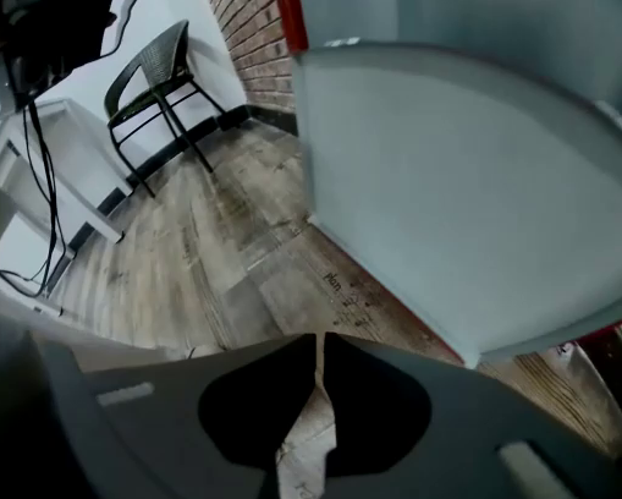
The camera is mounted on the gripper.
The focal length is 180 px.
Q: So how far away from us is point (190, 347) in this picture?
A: 33.2 cm, roughly.
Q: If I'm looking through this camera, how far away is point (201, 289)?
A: It's roughly 40.4 cm from the lens.
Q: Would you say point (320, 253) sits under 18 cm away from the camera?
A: no
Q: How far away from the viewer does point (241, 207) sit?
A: Approximately 52.1 cm.
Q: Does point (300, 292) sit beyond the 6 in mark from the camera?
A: yes
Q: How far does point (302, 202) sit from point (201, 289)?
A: ~33.1 cm
